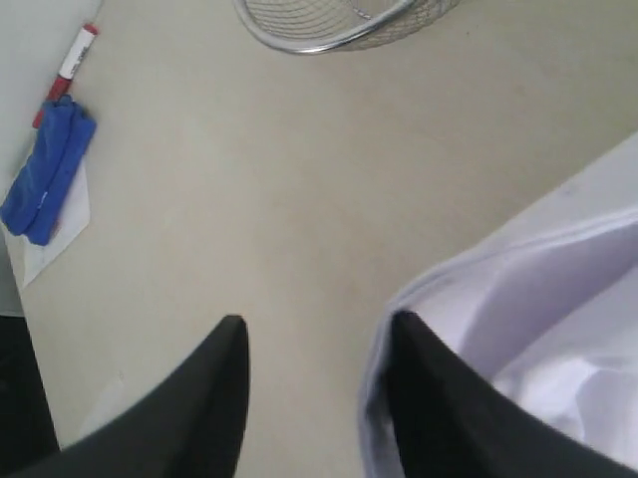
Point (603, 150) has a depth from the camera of 20.7 cm.
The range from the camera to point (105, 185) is 47.7 cm.
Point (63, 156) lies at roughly 52.0 cm from the camera.
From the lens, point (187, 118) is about 41.7 cm away.
